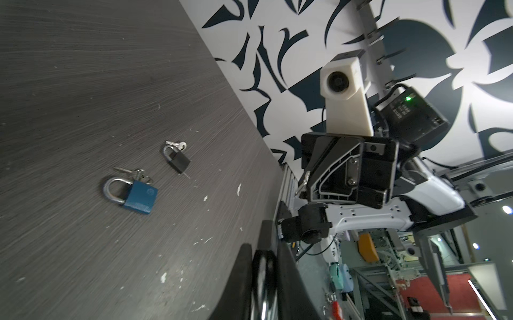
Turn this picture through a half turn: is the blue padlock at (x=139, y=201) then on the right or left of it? right
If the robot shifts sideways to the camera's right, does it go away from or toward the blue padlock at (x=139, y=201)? away from
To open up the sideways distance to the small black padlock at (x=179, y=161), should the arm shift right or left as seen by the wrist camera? right
